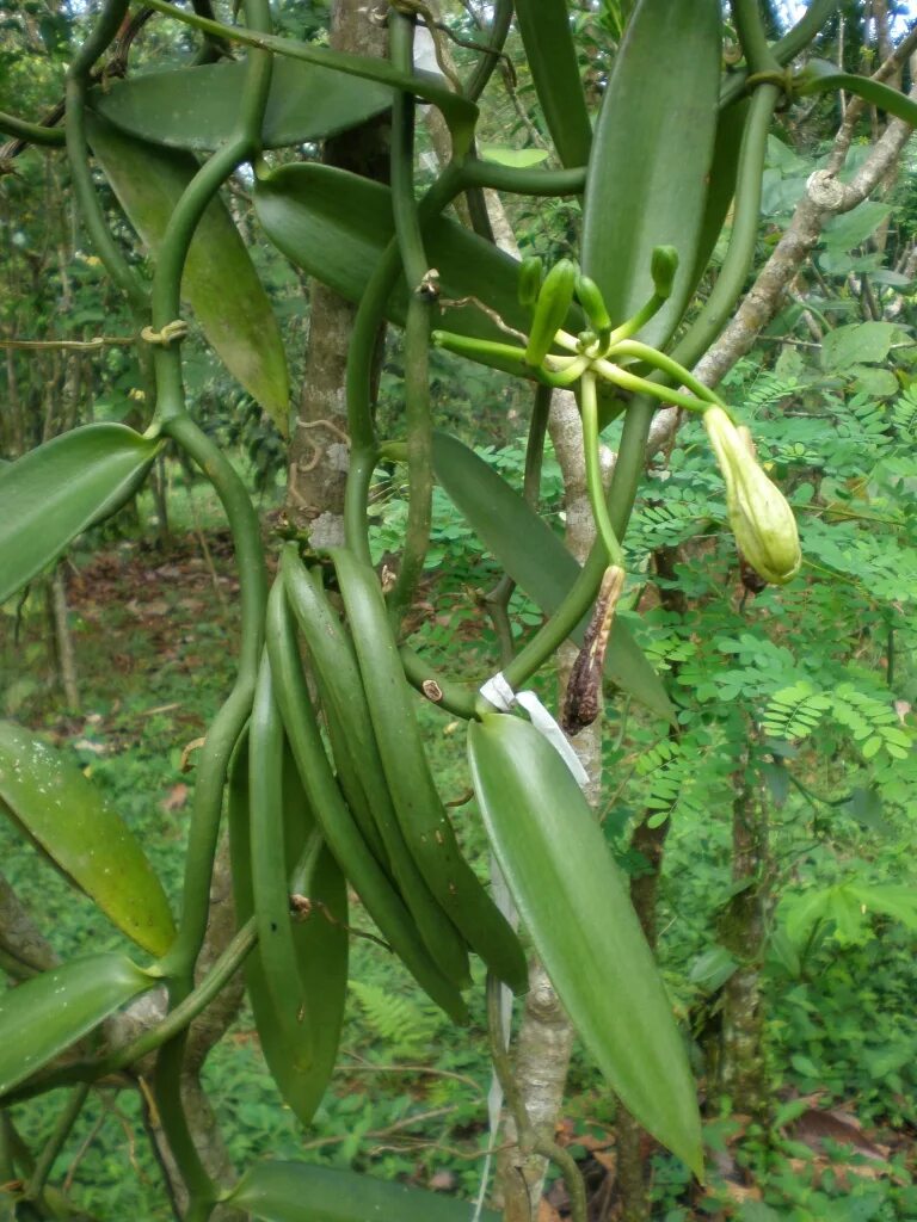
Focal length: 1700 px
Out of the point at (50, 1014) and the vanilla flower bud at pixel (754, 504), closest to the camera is the vanilla flower bud at pixel (754, 504).
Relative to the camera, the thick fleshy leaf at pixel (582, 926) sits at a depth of 60.1 cm.
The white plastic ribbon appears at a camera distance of 65.9 cm.
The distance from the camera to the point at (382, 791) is 65.8 cm.
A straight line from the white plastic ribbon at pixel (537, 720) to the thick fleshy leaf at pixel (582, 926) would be 9.2 cm long.
